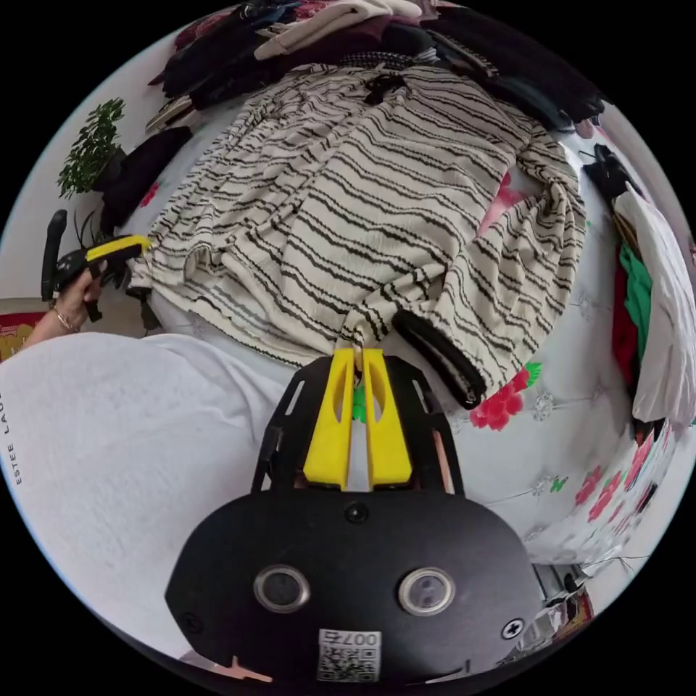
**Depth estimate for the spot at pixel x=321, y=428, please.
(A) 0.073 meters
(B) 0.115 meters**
A

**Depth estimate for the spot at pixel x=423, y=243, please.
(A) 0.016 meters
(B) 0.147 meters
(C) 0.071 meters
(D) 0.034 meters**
B

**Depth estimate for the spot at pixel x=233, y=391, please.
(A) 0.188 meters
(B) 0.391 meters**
A

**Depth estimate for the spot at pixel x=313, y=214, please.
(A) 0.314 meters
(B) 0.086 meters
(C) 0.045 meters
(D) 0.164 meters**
D

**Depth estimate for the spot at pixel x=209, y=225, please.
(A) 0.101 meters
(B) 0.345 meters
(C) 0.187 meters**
C

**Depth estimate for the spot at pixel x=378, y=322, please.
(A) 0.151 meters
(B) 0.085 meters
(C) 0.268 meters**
A

